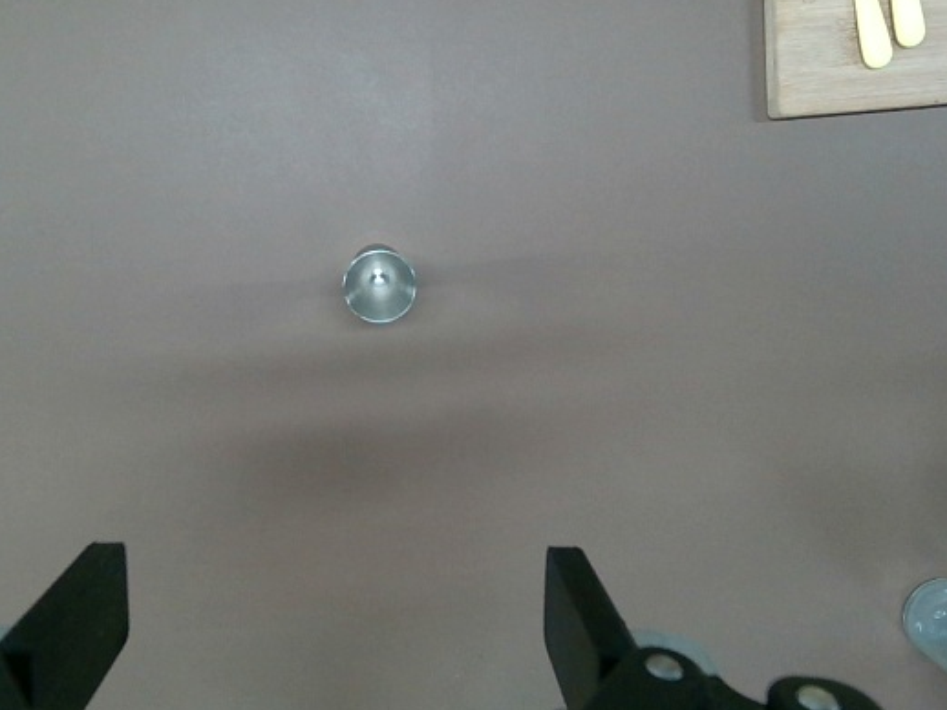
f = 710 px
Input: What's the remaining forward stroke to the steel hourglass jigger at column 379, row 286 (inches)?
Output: ~15.4in.
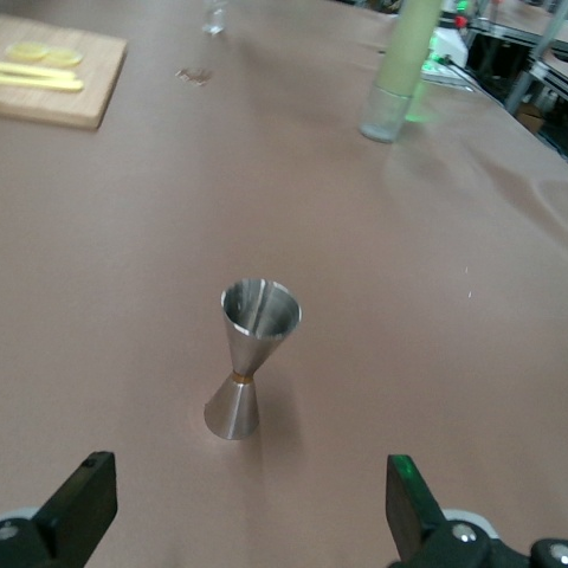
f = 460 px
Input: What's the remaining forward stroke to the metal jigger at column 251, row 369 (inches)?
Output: ~5.4in.
